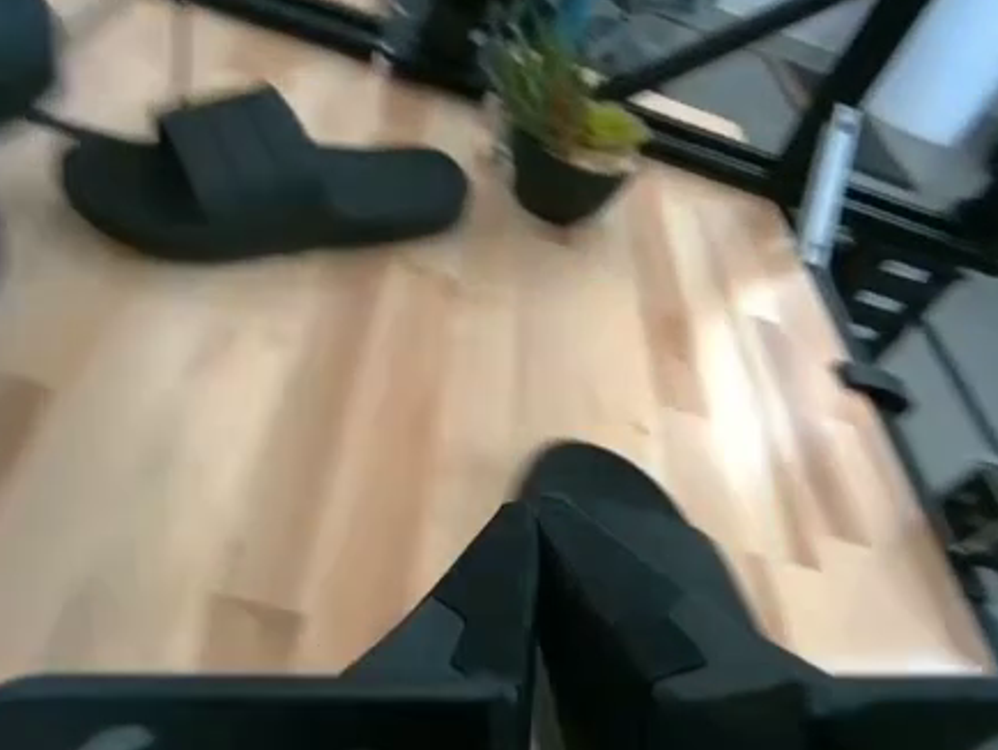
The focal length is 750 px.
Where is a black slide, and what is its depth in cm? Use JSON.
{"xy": [228, 192], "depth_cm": 41.9}
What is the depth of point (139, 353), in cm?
37.6
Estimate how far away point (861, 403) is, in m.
0.56
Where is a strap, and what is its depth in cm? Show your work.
Position in the image: (240, 143)
Edge pixels: (185, 173), (310, 142)
Span in pixels = √((310 − 185)² + (173 − 142)²) = 129 px
True span ≈ 7.4 cm
Depth = focal length × true span / span in pixels = 750 × 7.4 / 129 = 43.0 cm
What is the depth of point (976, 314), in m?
3.12
